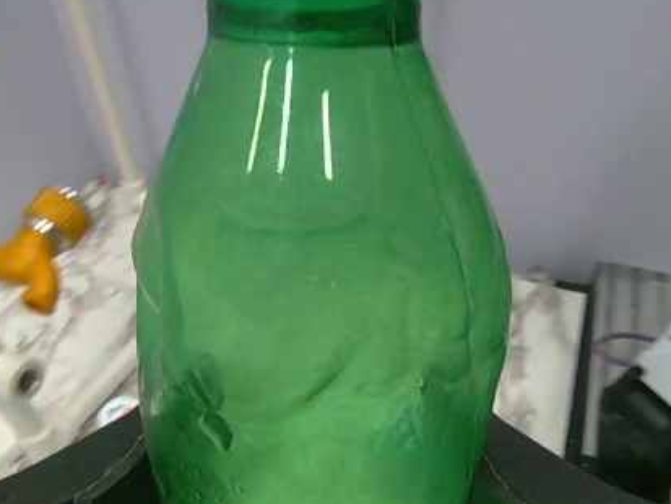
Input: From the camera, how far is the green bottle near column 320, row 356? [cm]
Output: About 7.4cm
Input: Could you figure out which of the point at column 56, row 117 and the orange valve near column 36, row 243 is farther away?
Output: The point at column 56, row 117
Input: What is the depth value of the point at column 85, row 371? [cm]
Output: About 70.3cm
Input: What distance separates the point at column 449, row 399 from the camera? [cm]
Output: About 8.1cm
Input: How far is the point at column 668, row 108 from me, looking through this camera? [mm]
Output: About 671mm
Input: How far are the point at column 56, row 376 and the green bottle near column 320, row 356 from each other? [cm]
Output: About 70.9cm
